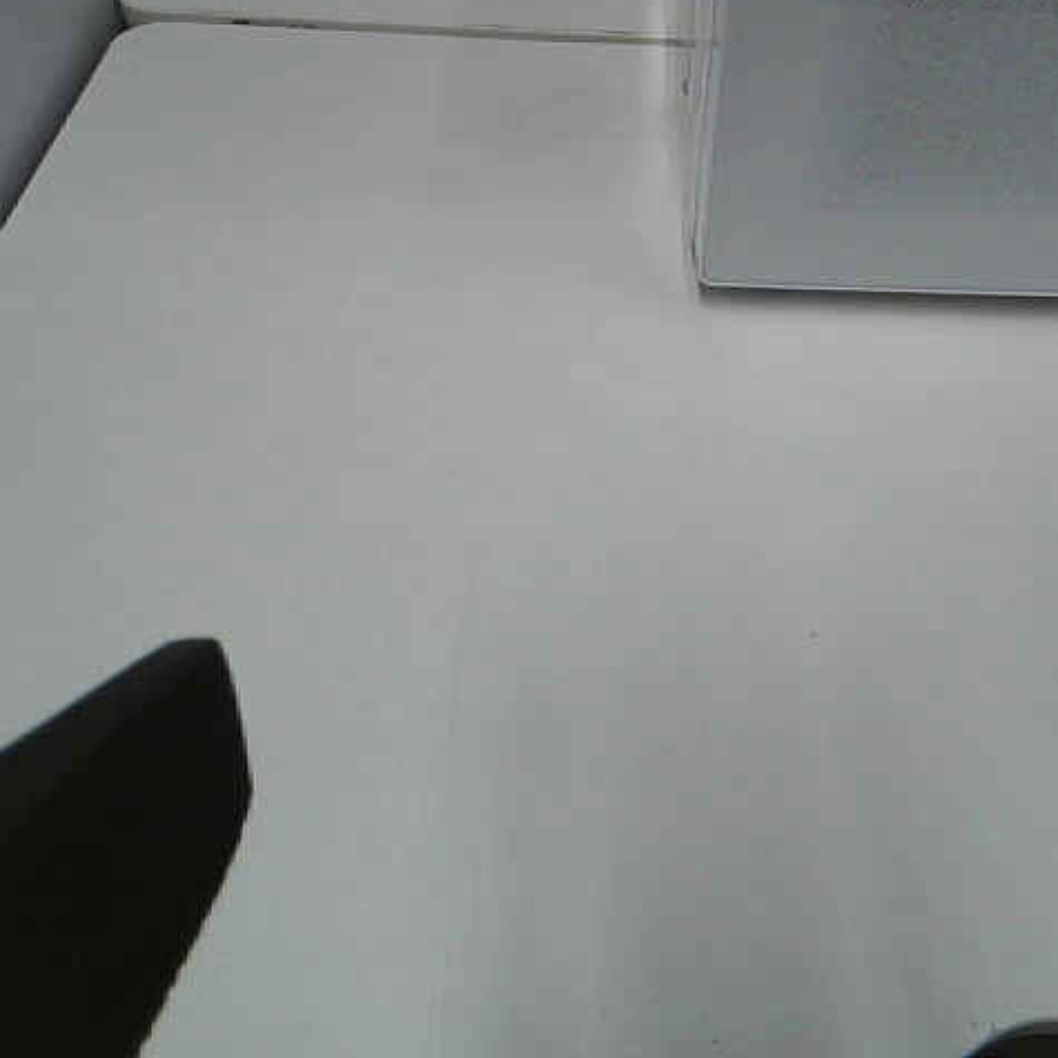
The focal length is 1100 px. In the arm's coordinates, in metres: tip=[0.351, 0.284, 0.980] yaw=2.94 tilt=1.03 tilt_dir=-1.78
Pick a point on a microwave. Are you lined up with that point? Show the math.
Microwave: at (1036, 123)
Where the gripper would land, going straight down: below the picture
Gap right in the picture ≈ 0.160 m
Gap up in the picture ≈ 0.358 m
Picture right, in the arm's axes = (cos(yaw), sin(yaw)) = (cos(2.94), sin(2.94)) = (-0.980, 0.200)
Picture up, in the arm's axes = (-sin(yaw), cos(yaw)) = (-0.200, -0.980)
Move = gap right × picture right + gap up × picture up = 0.160 × (-0.980, 0.200) + 0.358 × (-0.200, -0.980) = (-0.228, -0.319) m
Goal = tip + move = (0.351, 0.284) + (-0.228, -0.319) = (0.123, -0.035) m
Distance to move = √((-0.228)² + (-0.319)²) = 0.392 m
Lined up (within 0.02 m)? 0.392 ≥ 0.02, so no
